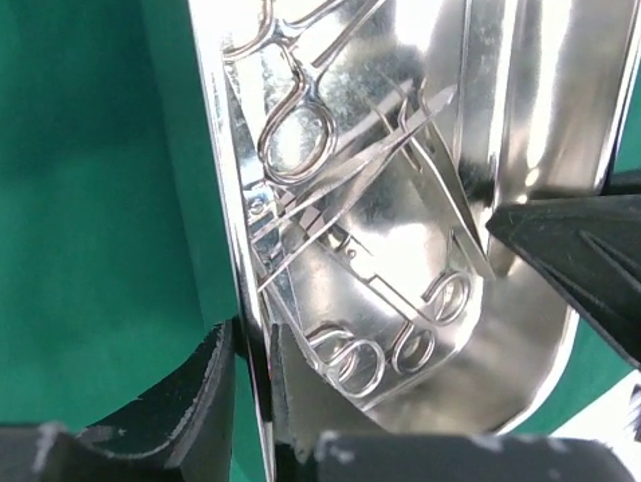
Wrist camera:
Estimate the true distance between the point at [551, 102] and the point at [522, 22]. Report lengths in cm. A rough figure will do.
3 cm.
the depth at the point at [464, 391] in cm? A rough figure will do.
24 cm.
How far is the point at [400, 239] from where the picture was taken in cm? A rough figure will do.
21 cm.
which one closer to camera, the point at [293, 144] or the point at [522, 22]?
The point at [293, 144].
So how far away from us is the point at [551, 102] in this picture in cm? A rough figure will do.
21 cm.
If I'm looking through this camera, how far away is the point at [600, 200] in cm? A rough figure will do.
21 cm.
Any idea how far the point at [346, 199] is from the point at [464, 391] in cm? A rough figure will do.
11 cm.
